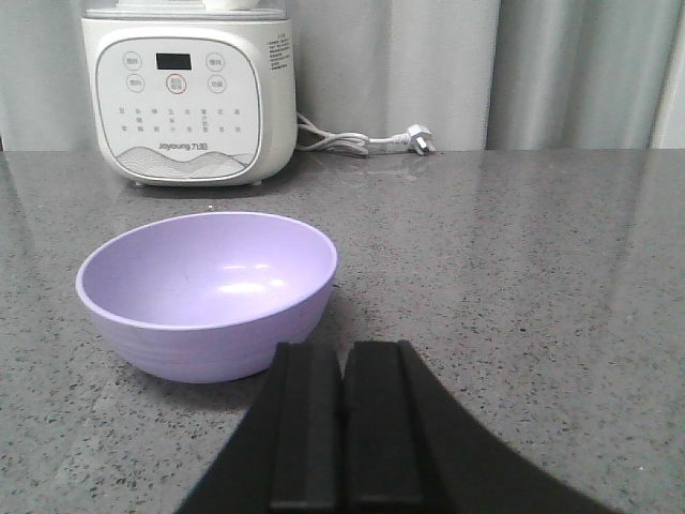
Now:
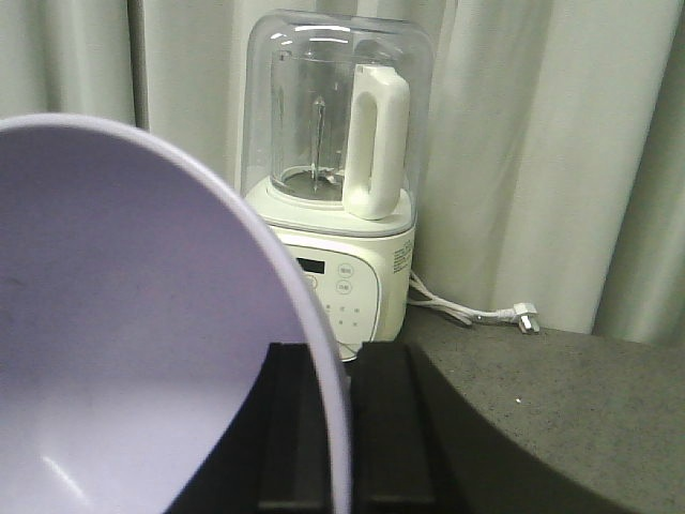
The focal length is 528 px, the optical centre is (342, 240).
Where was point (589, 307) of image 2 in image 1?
[479, 121]
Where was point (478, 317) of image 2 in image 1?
[375, 145]
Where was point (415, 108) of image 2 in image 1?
out of view
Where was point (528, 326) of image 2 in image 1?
[423, 145]
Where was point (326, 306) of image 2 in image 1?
[202, 112]
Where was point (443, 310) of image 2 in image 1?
[338, 144]
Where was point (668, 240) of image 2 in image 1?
[544, 36]
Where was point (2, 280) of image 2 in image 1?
out of view
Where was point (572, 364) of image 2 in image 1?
[469, 168]
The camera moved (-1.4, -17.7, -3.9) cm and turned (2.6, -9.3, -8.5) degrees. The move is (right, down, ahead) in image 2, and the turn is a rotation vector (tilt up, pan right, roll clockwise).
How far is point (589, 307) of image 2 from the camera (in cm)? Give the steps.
Match in image 1: (479, 121)
Lens distortion: small
Without the rotation = (479, 121) rotated by (-2.6, 9.3, 8.5) degrees = (589, 169)
Disparity in y = 169 - 307 = -138 px
Pixels from centre = 169 - 240 = -71 px
Depth = (focal length × move down - pixels from centre × move ahead) / disparity = (528 × (-17.7) - (-71) × (-3.9)) / (-138) = (-9345.6 - 276.9) / (-138) = -9622.5 / (-138) = 69.7 cm
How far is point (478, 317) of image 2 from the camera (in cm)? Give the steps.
Match in image 1: (375, 145)
Lens distortion: small
Without the rotation = (375, 145) rotated by (-2.6, 9.3, 8.5) degrees = (474, 180)
Disparity in y = 180 - 317 = -137 px
Pixels from centre = 180 - 240 = -60 px
Depth = (focal length × move down - pixels from centre × move ahead) / disparity = (528 × (-17.7) - (-60) × (-3.9)) / (-137) = (-9345.6 - 234) / (-137) = -9579.6 / (-137) = 69.9 cm
